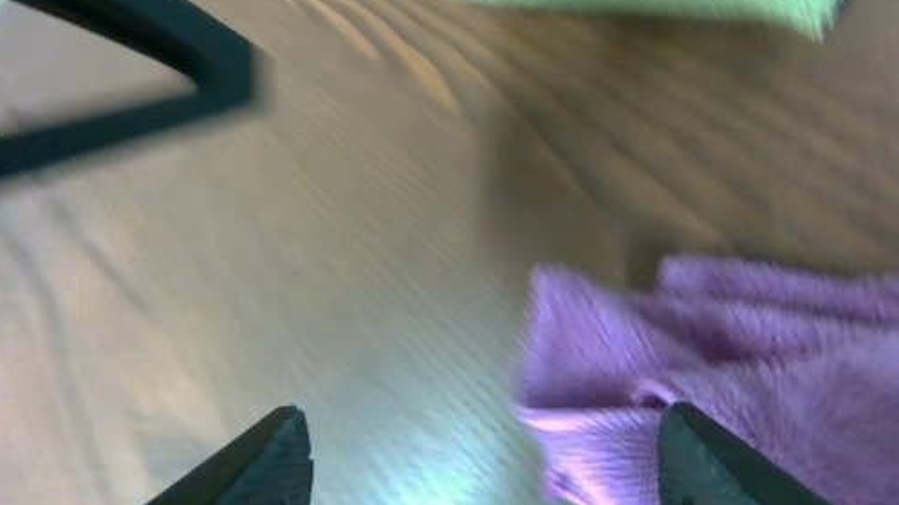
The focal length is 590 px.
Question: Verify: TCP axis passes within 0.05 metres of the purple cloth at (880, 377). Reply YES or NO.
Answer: NO.

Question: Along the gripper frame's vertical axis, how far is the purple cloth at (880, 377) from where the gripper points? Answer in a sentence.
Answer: The gripper should go 0.028 metres down.

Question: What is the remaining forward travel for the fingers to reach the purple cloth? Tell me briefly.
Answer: 0.056 metres or so.

